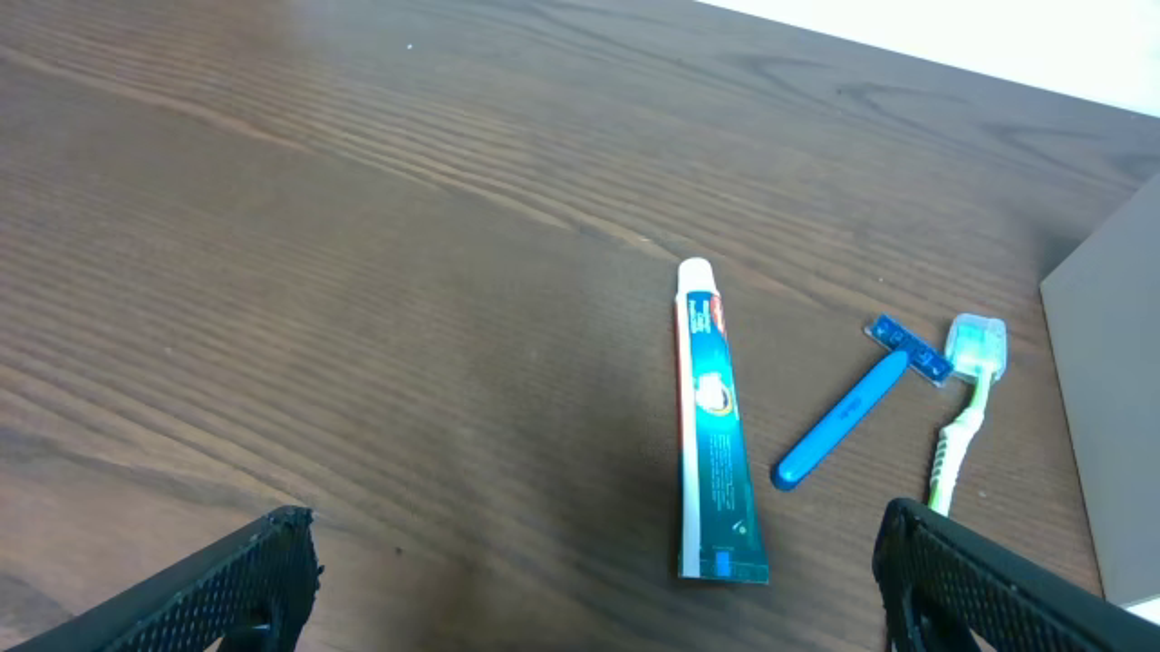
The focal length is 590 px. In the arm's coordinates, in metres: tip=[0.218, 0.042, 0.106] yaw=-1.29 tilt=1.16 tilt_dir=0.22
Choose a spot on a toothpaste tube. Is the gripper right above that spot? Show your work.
Toothpaste tube: pixel (711, 444)
Spot straight below the gripper: below the image
Gap right in the image ≈ 0.065 m
Gap up in the image ≈ 0.077 m
Image right, in the arm's axes = (cos(yaw), sin(yaw)) = (cos(-1.29), sin(-1.29)) = (0.277, -0.961)
Image up, in the arm's axes = (-sin(yaw), cos(yaw)) = (0.961, 0.277)
Move = gap right * image right + gap up * image up = 0.065 * (0.277, -0.961) + 0.077 * (0.961, 0.277) = (0.092, -0.041) m
Target = tip + move = (0.218, 0.042) + (0.092, -0.041) = (0.310, 0.001) m
Distance to move = sqrt(0.092^2 + (-0.041)^2) = 0.101 m
Lined up (within 0.02 m)? 0.101 >= 0.02, so no
